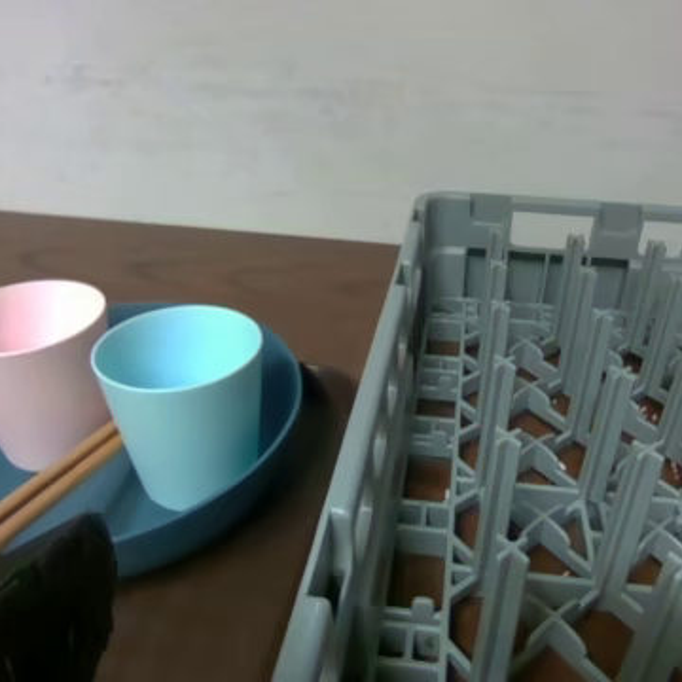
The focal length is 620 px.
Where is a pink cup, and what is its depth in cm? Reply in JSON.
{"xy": [2, 328], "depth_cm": 32.0}
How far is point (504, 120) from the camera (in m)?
0.542
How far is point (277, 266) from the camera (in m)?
0.567
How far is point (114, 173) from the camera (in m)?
0.624
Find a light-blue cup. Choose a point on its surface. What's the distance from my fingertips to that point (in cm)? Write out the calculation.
Where the fingertips would meet: pixel (402, 564), depth ≈ 9.5 cm
Light-blue cup: pixel (179, 357), depth ≈ 31.4 cm
Ahead = object depth - fingertip depth = 31.4 - 9.5 = 21.9 cm
Right of the fingertips ≈ -11.5 cm
Down from the fingertips ≈ -2.5 cm
Distance = √(ahead² + right² + down²) = √(21.9² + (-11.5)² + (-2.5)²) = 24.9 cm
